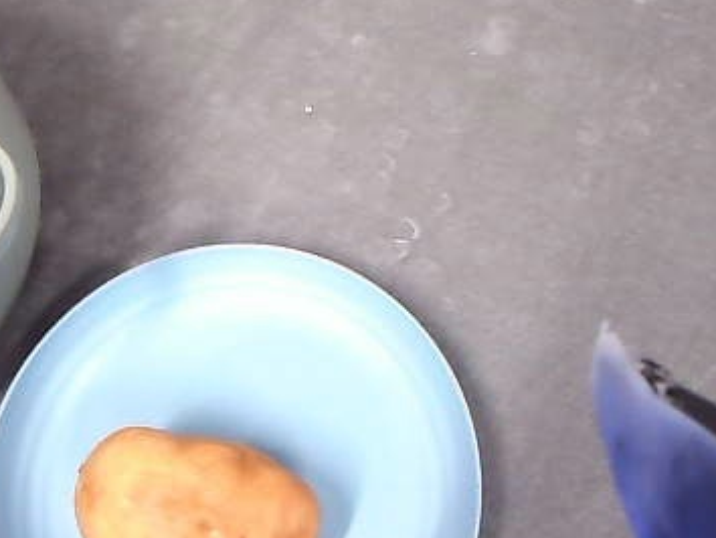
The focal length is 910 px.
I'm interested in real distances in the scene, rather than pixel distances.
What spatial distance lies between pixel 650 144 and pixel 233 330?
22.9cm

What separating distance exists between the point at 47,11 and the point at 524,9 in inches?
10.66

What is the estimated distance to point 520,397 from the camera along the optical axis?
1.348ft

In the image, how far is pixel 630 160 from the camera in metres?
0.465

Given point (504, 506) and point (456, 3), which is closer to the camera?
point (504, 506)

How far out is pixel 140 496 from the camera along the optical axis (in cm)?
8.8

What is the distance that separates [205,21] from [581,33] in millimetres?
208

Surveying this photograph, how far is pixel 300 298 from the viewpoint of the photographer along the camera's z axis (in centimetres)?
41.6

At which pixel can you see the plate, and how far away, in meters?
[290, 324], 0.416 meters

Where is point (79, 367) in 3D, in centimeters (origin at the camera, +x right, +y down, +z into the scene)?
(-12.2, 4.3, 39.6)

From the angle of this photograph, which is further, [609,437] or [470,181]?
[470,181]

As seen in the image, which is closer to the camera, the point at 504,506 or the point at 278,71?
the point at 504,506

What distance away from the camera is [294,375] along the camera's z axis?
16.07 inches

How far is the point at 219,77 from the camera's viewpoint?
1.587 feet

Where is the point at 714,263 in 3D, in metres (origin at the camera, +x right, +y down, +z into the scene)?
(0.165, -0.003, 0.440)

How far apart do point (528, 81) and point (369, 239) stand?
0.420 feet

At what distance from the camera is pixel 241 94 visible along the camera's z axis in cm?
48.0

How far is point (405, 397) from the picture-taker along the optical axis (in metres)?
0.401
